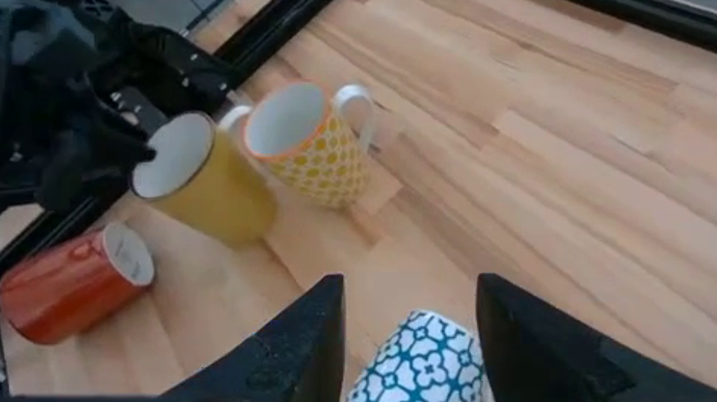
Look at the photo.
Report the depth value at the blue-and-white patterned mug near (412,376).
About 11.5 inches.

Give me the range from the camera to the surface at (248,88).
It's about 25.6 inches away.

Tell me the distance between the camera and the surface at (217,229).
Around 18.6 inches.

What's the camera depth reading for the surface at (571,155)?
15.9 inches, roughly.

Is the surface at (547,65) located more distant from the camera compared to the surface at (634,243)? True or false?
True.

Tell me how much more distant the surface at (99,232) is than the surface at (316,349).
17.0 inches, approximately.

